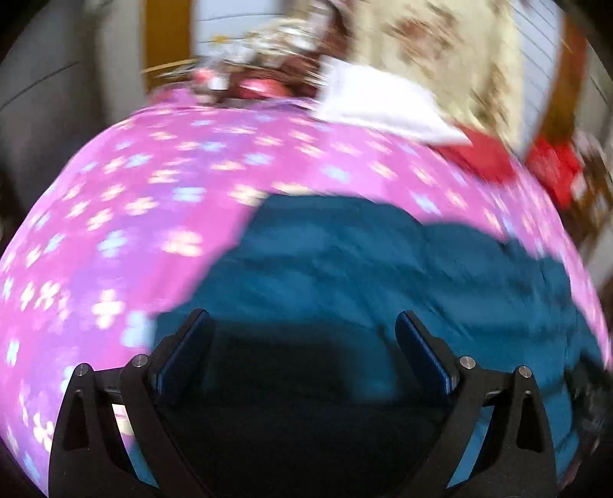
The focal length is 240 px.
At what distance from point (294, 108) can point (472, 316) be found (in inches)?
24.37

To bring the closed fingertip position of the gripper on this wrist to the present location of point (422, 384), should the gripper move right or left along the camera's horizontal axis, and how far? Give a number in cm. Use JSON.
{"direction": "right", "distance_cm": 4.7}

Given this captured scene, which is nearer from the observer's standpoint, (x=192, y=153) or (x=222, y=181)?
(x=222, y=181)

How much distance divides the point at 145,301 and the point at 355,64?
2.838 ft

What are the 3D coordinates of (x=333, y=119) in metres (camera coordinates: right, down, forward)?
(0.074, -0.320, 0.511)

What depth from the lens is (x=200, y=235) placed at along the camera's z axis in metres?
0.24

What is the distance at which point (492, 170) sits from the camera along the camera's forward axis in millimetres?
465

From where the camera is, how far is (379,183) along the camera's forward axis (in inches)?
13.35

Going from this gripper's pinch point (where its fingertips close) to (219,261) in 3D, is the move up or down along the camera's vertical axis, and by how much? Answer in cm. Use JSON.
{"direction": "up", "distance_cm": 2.4}

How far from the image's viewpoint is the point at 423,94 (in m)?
0.60

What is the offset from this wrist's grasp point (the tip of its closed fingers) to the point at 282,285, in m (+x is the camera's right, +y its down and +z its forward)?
(-0.017, -0.006, 0.062)

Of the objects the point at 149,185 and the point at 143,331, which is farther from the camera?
the point at 149,185

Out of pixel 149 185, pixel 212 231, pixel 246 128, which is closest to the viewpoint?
pixel 212 231

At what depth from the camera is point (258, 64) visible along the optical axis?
582 mm

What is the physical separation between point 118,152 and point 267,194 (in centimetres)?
36.4

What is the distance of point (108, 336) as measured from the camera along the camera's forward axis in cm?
14.8

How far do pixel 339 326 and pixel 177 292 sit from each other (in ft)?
0.47

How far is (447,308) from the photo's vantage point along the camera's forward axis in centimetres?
18.7

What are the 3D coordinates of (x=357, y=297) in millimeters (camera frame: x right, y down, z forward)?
(45, 39, 190)

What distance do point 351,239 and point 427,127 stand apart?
501mm

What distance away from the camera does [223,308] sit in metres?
0.18

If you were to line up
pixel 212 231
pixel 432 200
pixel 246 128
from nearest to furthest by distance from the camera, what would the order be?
1. pixel 212 231
2. pixel 432 200
3. pixel 246 128

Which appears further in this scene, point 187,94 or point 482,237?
point 187,94

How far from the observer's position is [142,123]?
41.3 centimetres

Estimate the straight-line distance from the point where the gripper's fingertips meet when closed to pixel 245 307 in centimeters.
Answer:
6.6

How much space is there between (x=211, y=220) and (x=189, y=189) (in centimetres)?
7.8

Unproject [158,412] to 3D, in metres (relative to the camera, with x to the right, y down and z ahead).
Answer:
(-0.041, 0.046, 0.045)
